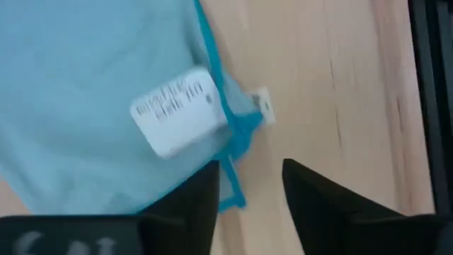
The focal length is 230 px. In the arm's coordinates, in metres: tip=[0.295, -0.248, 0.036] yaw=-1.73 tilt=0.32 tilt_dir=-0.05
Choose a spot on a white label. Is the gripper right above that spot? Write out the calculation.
White label: at (180, 112)
Where the gripper would land: (246, 156)
Gap right in the picture ≈ -0.042 m
Gap up in the picture ≈ 0.029 m
Picture right, in the arm's axes = (cos(yaw), sin(yaw)) = (cos(-1.73), sin(-1.73)) = (-0.159, -0.987)
Picture up, in the arm's axes = (-sin(yaw), cos(yaw)) = (0.987, -0.159)
Move = gap right * picture right + gap up * picture up = -0.042 * (-0.159, -0.987) + 0.029 * (0.987, -0.159) = (0.035, 0.037) m
Target = tip + move = (0.295, -0.248) + (0.035, 0.037) = (0.330, -0.211) m
Distance to move = sqrt(0.035^2 + 0.037^2) = 0.051 m
Lined up (within 0.02 m)? 0.051 >= 0.02, so no
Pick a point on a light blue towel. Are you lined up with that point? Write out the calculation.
Light blue towel: at (85, 105)
Where the gripper would land: (246, 156)
Gap right in the picture ≈ -0.110 m
Gap up in the picture ≈ 0.034 m
Picture right, in the arm's axes = (cos(yaw), sin(yaw)) = (cos(-1.73), sin(-1.73)) = (-0.159, -0.987)
Picture up, in the arm's axes = (-sin(yaw), cos(yaw)) = (0.987, -0.159)
Move = gap right * picture right + gap up * picture up = -0.110 * (-0.159, -0.987) + 0.034 * (0.987, -0.159) = (0.051, 0.103) m
Target = tip + move = (0.295, -0.248) + (0.051, 0.103) = (0.346, -0.145) m
Distance to move = sqrt(0.051^2 + 0.103^2) = 0.115 m
Lined up (within 0.02 m)? 0.115 >= 0.02, so no
